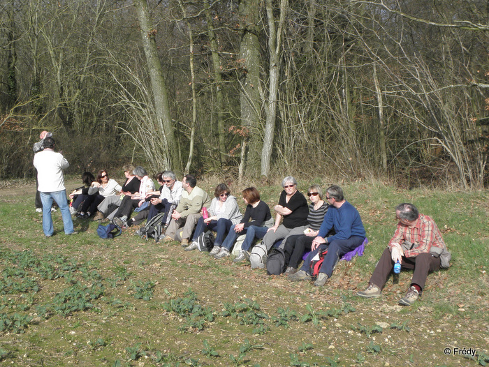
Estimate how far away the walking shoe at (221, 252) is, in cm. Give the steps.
Opposite edges: (225, 248), (216, 258)
Physical size across the view ≈ 22.8 cm
Size in the image = sqrt((225 - 216)^2 + (258 - 248)^2) = 13 px
Focal length ≈ 470 px
Depth = focal length * physical size / size in the image = 470 * 22.8 / 13 = 824.3 cm
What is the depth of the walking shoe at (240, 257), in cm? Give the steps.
Opposite edges: (233, 260), (249, 260)
Physical size across the view ≈ 25.1 cm
Size in the image = 249 - 233 = 16 px
Depth = focal length * physical size / size in the image = 470 * 25.1 / 16 = 737.3 cm
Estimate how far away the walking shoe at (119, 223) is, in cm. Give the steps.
Opposite edges: (112, 221), (126, 221)
Physical size across the view ≈ 28.4 cm
Size in the image = 126 - 112 = 14 px
Depth = focal length * physical size / size in the image = 470 * 28.4 / 14 = 953.4 cm
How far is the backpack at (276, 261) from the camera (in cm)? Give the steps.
Opposite edges: (275, 248), (275, 275)
Physical size across the view ≈ 37.4 cm
Size in the image = 275 - 248 = 27 px
Depth = focal length * physical size / size in the image = 470 * 37.4 / 27 = 651.0 cm
